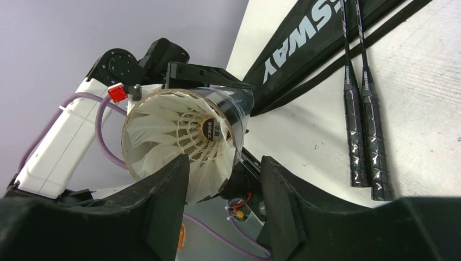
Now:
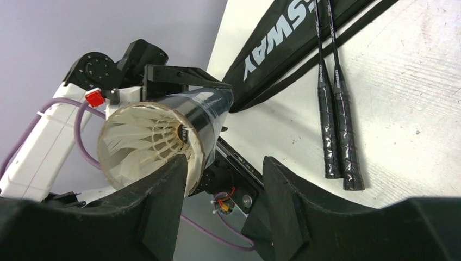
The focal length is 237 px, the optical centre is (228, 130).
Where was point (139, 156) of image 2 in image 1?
[163, 152]
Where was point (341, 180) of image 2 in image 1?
[369, 189]
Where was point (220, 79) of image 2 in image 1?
[241, 81]
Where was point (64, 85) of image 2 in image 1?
[86, 80]
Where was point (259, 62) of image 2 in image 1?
[279, 65]
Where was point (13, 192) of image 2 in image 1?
[31, 185]
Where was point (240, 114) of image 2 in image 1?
[258, 118]
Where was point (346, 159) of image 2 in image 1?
[375, 166]
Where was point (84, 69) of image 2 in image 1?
[107, 65]
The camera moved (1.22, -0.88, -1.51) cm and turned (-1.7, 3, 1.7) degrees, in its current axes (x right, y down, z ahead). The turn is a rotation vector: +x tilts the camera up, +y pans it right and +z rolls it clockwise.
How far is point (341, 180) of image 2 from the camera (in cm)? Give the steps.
In image 1: (369, 189)
Lens distortion: small
Corrected for the turn = (369, 189) rotated by (1.7, -3, -1.7) degrees = (353, 176)
Shift in x = 353 - 341 = 12 px
Pixels from centre = 353 - 228 = 125 px
Depth = (focal length * move right - pixels from centre * move ahead) / shift = (237 * 1.22 - 125 * (-1.51)) / 12 = (289.14 - (-188.75)) / 12 = 477.89 / 12 = 39.8 cm
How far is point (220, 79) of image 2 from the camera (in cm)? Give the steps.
In image 1: (241, 81)
Lens distortion: small
Corrected for the turn = (241, 81) rotated by (1.7, -3, -1.7) degrees = (227, 74)
Shift in x = 227 - 220 = 7 px, too small to triangulate
Depth ≈ 64.8 cm
